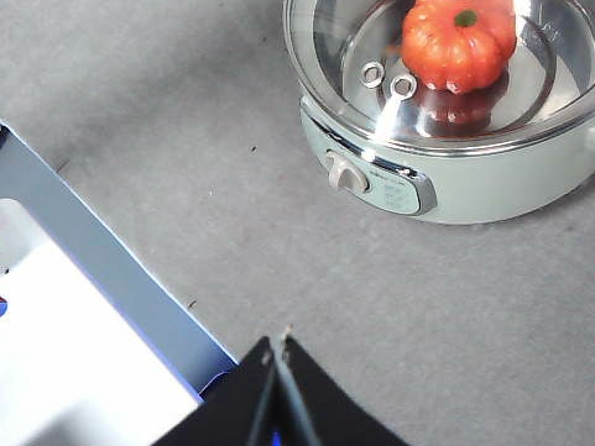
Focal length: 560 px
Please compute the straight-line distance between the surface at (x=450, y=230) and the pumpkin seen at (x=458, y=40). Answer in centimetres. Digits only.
14.7
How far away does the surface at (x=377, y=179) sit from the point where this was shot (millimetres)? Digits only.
384
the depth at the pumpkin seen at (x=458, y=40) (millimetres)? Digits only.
403
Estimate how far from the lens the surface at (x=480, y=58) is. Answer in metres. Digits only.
0.406
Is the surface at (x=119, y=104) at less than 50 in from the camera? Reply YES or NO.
YES.
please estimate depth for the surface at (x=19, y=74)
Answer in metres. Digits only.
0.645
